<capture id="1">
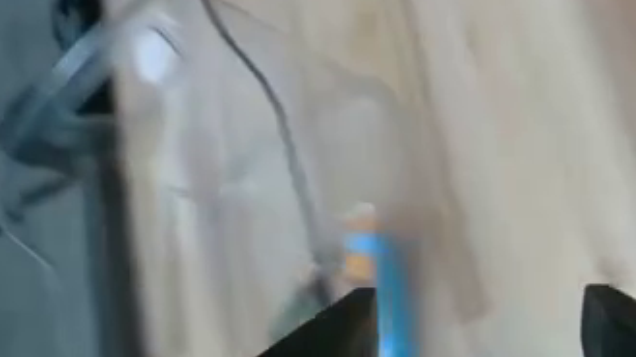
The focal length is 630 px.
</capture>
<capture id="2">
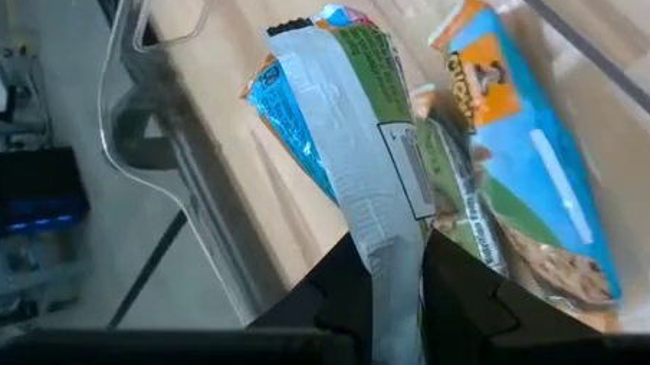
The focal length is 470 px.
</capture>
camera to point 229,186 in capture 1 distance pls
35.8 centimetres

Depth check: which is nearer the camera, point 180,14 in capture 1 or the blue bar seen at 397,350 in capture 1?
the blue bar seen at 397,350 in capture 1

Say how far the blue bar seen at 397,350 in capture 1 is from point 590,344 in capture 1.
17.2 centimetres

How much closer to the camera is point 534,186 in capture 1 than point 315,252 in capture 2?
4.9 centimetres

